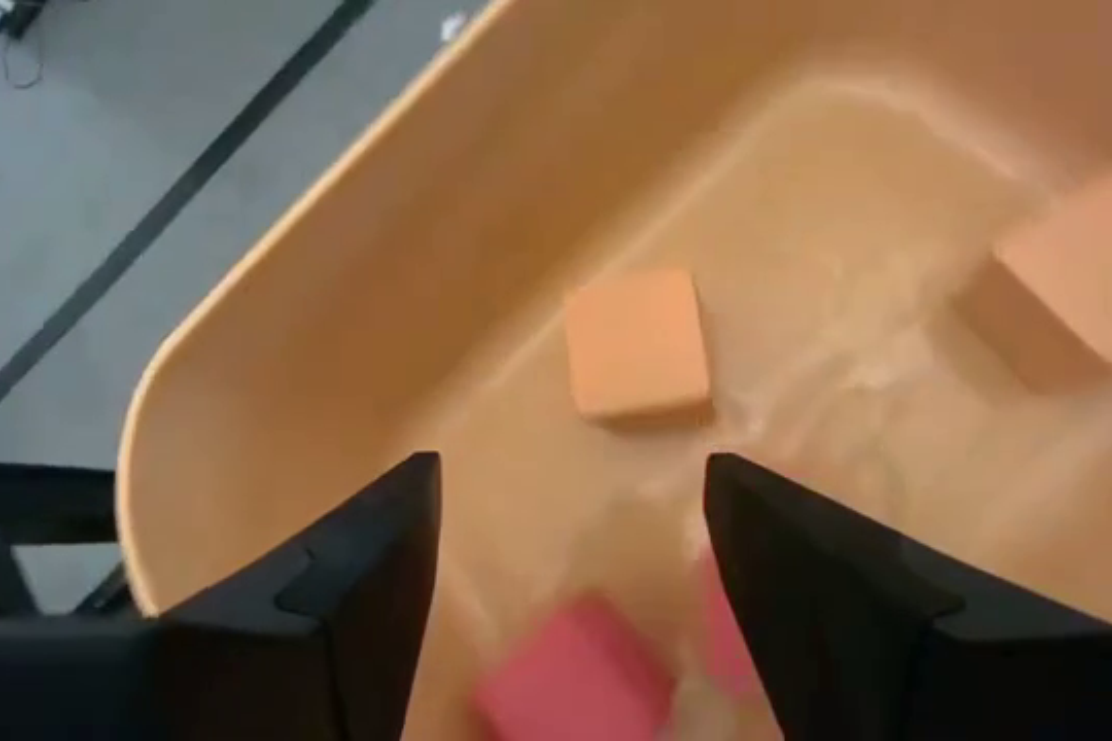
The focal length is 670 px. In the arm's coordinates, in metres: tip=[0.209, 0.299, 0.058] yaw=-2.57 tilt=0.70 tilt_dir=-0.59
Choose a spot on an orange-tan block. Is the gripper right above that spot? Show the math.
Orange-tan block: pixel (1061, 301)
Where the gripper would land: (628, 517)
Error right in the picture ≈ 0.085 m
Error up in the picture ≈ 0.034 m
Picture right, in the arm's axes = (cos(yaw), sin(yaw)) = (cos(-2.57), sin(-2.57)) = (-0.841, -0.541)
Picture up, in the arm's axes = (-sin(yaw), cos(yaw)) = (0.541, -0.841)
Move = error right · picture right + error up · picture up = 0.085 · (-0.841, -0.541) + 0.034 · (0.541, -0.841) = (-0.053, -0.075) m
Target = tip + move = (0.209, 0.299) + (-0.053, -0.075) = (0.156, 0.224) m
Length of the move = √((-0.053)² + (-0.075)²) = 0.092 m
Lined up (within 0.02 m)? 0.092 ≥ 0.02, so no
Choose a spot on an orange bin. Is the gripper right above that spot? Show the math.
Orange bin: pixel (800, 147)
Where the gripper would land: (628, 517)
Error right in the picture ≈ 0.048 m
Error up in the picture ≈ 0.090 m
Picture right, in the arm's axes = (cos(yaw), sin(yaw)) = (cos(-2.57), sin(-2.57)) = (-0.841, -0.541)
Picture up, in the arm's axes = (-sin(yaw), cos(yaw)) = (0.541, -0.841)
Move = error right · picture right + error up · picture up = 0.048 · (-0.841, -0.541) + 0.090 · (0.541, -0.841) = (0.008, -0.102) m
Target = tip + move = (0.209, 0.299) + (0.008, -0.102) = (0.217, 0.197) m
Length of the move = √(0.008² + (-0.102)²) = 0.102 m
Lined up (within 0.02 m)? 0.102 ≥ 0.02, so no
